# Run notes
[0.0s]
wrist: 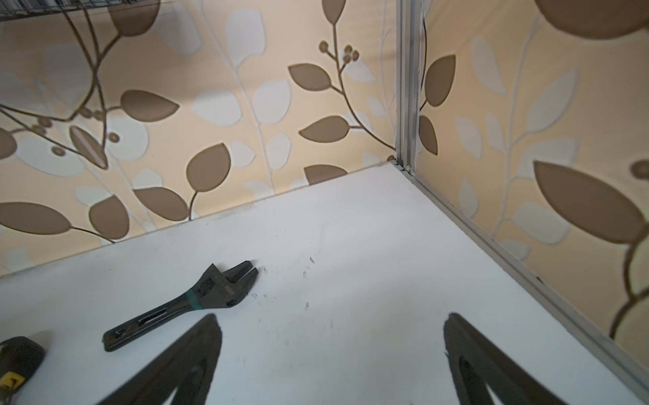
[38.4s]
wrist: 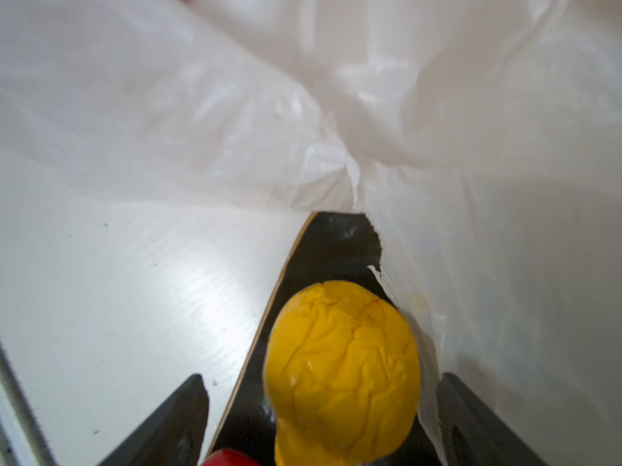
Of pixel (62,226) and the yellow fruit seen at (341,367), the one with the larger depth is pixel (62,226).
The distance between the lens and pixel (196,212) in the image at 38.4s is 18 cm.
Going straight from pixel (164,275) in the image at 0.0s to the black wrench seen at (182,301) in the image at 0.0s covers 9 cm.
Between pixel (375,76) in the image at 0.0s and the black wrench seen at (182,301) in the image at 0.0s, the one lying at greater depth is pixel (375,76) in the image at 0.0s.
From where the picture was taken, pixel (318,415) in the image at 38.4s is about 10 cm away.
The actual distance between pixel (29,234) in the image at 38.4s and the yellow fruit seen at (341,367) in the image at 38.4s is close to 22 cm.
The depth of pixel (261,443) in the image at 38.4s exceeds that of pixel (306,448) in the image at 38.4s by 4 cm.
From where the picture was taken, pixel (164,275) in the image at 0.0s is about 36 cm away.
